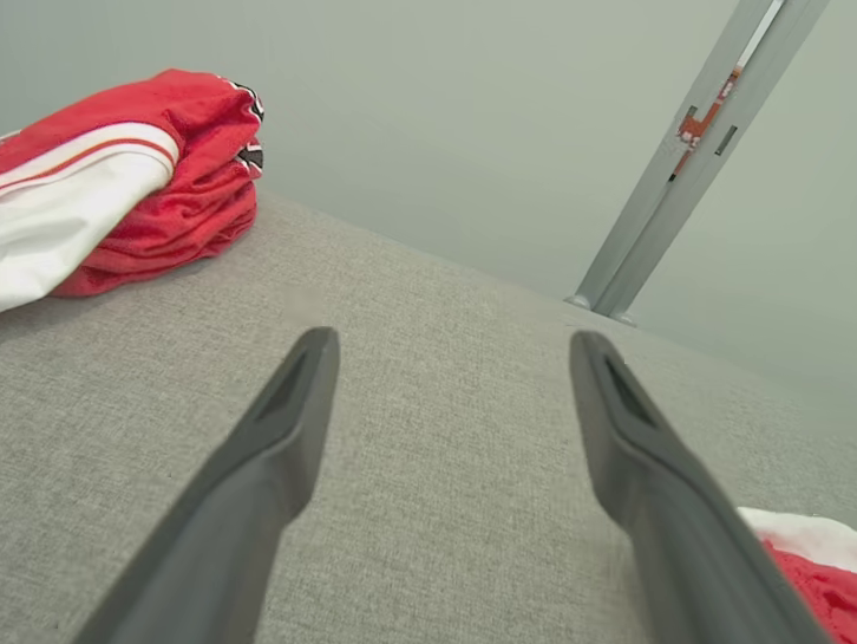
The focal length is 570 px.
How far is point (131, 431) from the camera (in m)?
0.22
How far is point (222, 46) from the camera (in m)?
0.65
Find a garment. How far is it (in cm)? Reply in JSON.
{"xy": [108, 195], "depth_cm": 25.4}
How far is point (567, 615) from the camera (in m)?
0.21
